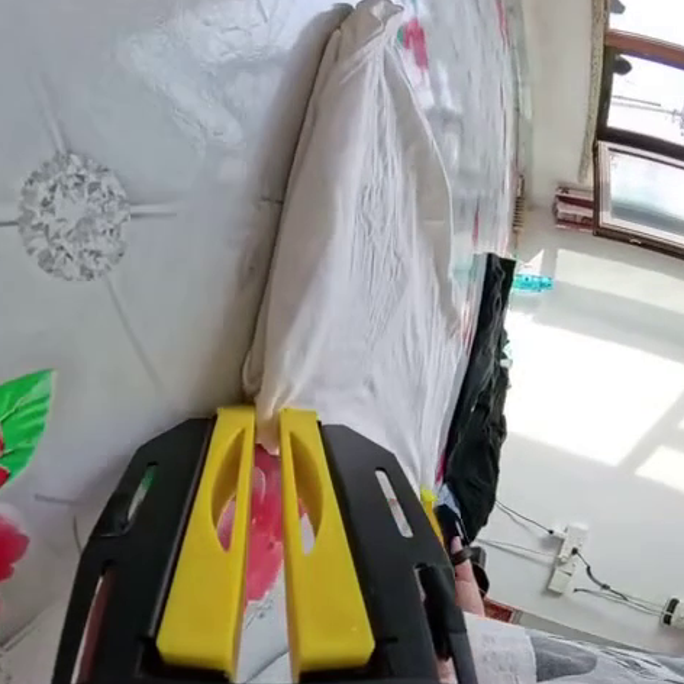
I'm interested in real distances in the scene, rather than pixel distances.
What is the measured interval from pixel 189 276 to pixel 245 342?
43mm

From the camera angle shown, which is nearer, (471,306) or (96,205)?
(96,205)

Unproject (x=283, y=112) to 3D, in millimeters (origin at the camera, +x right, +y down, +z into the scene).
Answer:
(-22, -100, 163)

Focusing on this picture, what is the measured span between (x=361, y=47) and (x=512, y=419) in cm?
203.5

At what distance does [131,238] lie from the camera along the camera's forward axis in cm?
10.7

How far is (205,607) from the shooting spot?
58mm

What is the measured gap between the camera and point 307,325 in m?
0.165

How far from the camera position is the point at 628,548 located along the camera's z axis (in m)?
1.520

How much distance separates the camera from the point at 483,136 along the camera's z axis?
73.5 centimetres

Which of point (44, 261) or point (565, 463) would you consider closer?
point (44, 261)

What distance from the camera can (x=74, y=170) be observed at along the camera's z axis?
3.39 inches

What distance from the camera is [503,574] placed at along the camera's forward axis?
5.446 feet

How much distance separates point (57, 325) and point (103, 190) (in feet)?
0.127

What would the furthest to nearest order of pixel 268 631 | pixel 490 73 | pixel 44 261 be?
pixel 490 73 → pixel 268 631 → pixel 44 261

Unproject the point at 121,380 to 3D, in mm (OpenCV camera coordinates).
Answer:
(-65, 10, 109)

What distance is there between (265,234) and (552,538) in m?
2.046

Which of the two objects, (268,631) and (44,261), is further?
(268,631)

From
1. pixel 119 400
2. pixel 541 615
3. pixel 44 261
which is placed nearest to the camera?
pixel 44 261

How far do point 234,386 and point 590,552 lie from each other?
2.095m

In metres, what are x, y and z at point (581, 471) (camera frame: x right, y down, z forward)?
(1.182, 0.570, 1.743)

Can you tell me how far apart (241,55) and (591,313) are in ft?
7.581

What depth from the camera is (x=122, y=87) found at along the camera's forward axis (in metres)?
0.093

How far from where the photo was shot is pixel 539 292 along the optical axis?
2.068 metres
